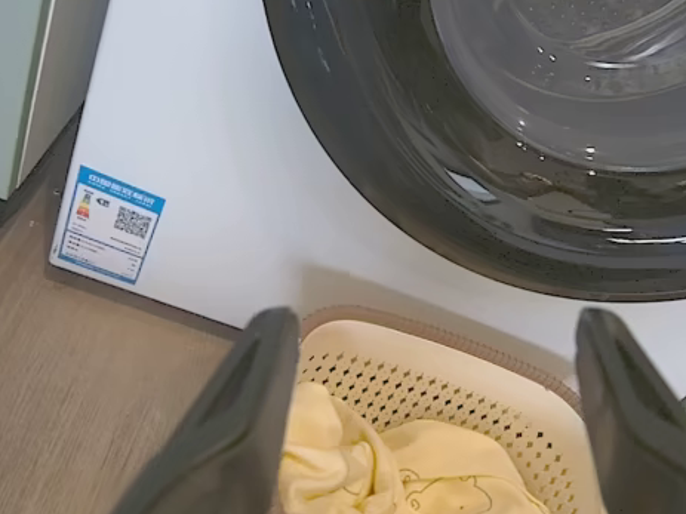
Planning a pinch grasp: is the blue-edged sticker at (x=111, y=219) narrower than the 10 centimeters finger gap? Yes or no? Yes.
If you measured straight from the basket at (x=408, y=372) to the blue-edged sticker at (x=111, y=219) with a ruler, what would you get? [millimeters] 275 millimeters.
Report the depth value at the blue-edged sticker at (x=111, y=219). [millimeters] 588 millimeters.
